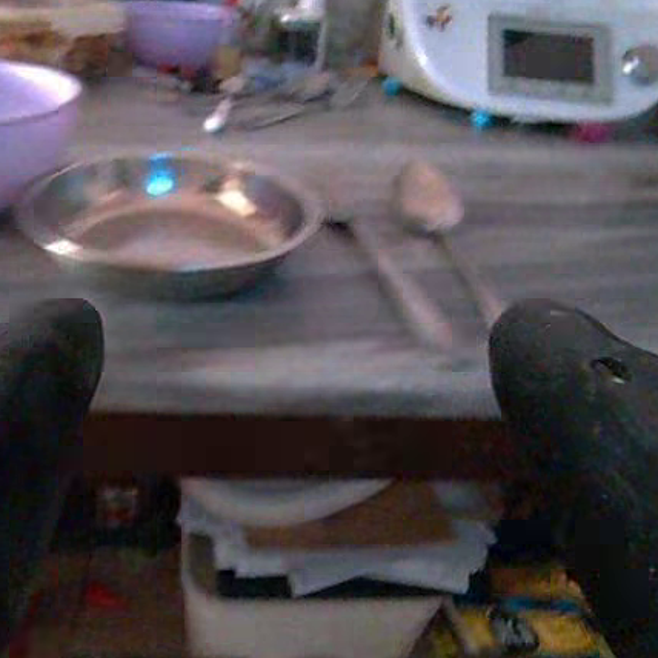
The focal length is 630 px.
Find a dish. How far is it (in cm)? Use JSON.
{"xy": [166, 216], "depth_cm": 34.4}
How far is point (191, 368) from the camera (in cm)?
25.2
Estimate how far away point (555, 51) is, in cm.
59.7
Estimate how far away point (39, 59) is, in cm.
55.8
